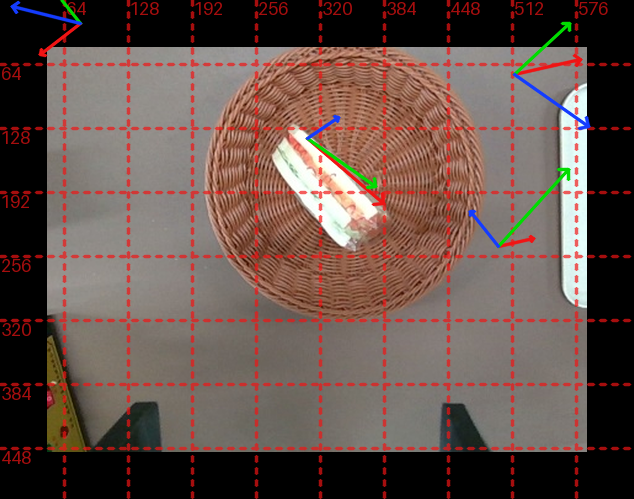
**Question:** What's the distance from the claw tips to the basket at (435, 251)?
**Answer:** I estimate 15.8 inches.

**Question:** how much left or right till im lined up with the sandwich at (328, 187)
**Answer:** Roughly 0.1 inches to the right for the sandwich at (328, 187).

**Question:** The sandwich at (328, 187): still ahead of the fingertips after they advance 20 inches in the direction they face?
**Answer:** No.

